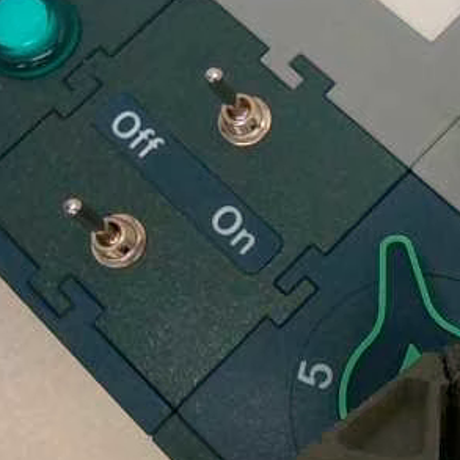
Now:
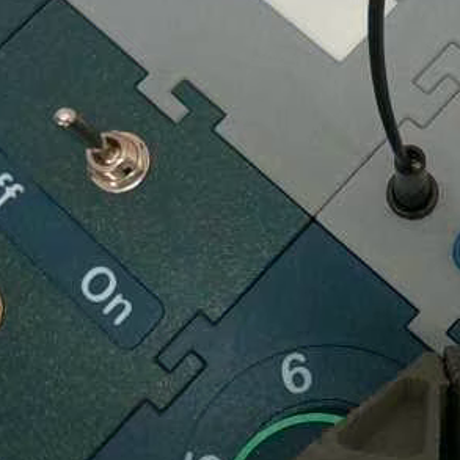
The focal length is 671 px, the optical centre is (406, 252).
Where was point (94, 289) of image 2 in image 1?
[223, 224]
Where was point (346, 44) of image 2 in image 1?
[435, 27]
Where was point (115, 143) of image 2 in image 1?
[245, 103]
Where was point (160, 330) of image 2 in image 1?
[279, 259]
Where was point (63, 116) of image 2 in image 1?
[213, 75]
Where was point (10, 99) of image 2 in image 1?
[153, 68]
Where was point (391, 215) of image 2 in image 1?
out of view
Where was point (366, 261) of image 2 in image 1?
[454, 205]
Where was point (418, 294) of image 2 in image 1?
out of view
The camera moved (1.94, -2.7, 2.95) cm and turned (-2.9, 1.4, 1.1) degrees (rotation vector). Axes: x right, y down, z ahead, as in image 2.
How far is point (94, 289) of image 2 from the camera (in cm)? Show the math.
Same point in image 1: (223, 224)
Lens distortion: small
With the camera's turn undone = (223, 224) rotated by (2.9, -1.4, -1.1) degrees = (204, 193)
Disparity in x = 204 - 94 = 110 px
Pixels from centre = 204 - 406 = -202 px
Depth = (focal length · move right - pixels from centre · move ahead) / disparity = (671 · 1.94 - (-202) · 2.95) / 110 = (1301.74 - (-595.9)) / 110 = 1897.64 / 110 = 17.3 cm
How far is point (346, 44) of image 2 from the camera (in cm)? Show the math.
Same point in image 1: (435, 27)
Lens distortion: small
With the camera's turn undone = (435, 27) rotated by (2.9, -1.4, -1.1) degrees = (414, -12)
Disparity in x = 414 - 346 = 68 px
Pixels from centre = 414 - 406 = 8 px
Depth = (focal length · move right - pixels from centre · move ahead) / disparity = (671 · 1.94 - 8 · 2.95) / 68 = (1301.74 - 23.6) / 68 = 1278.14 / 68 = 18.8 cm
